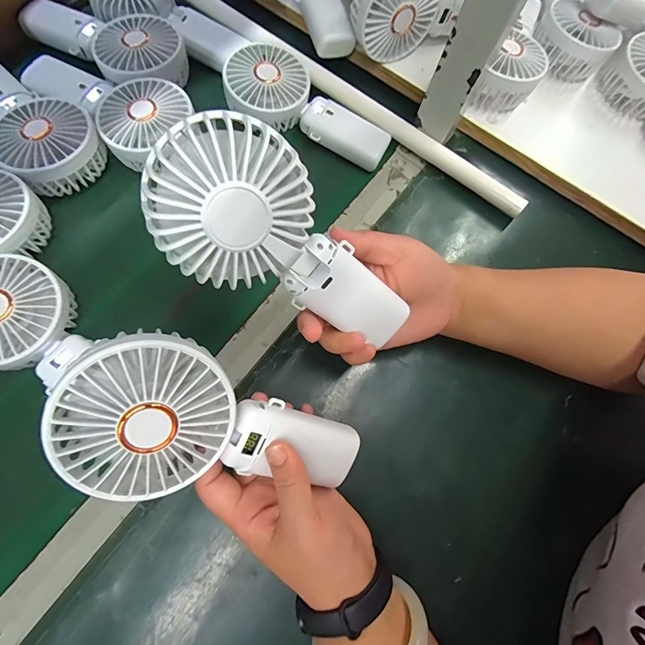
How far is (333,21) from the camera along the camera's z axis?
395mm

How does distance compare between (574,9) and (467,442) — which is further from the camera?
(574,9)

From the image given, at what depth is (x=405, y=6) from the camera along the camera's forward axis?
1.180 ft

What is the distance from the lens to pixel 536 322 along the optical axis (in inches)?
11.30

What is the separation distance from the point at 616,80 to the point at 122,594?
678 mm

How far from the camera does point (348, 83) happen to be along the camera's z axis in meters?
0.401

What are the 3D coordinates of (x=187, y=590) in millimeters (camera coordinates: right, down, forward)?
(-96, 190, 262)

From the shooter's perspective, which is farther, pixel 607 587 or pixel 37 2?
pixel 37 2

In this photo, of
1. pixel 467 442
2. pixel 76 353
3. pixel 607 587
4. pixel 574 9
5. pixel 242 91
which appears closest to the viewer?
pixel 607 587

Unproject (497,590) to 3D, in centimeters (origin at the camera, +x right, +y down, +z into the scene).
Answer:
(13.7, 20.9, 28.9)

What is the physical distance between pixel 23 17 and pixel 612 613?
699 mm

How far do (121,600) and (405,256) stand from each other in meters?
0.310

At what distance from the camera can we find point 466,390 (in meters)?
0.335

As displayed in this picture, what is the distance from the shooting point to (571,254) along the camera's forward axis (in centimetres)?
39.5

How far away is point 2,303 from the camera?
0.278m

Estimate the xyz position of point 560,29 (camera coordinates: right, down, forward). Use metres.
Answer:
(0.254, -0.312, 0.394)

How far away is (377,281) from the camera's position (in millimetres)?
247

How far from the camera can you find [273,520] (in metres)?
0.227

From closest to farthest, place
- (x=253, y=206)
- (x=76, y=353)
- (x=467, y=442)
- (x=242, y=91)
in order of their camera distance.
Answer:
(x=253, y=206), (x=76, y=353), (x=467, y=442), (x=242, y=91)

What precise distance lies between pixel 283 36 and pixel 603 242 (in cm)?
41.6

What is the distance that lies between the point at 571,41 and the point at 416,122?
0.190 m

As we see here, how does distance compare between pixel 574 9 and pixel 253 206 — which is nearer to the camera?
pixel 253 206

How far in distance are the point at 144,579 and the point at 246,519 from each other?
105mm
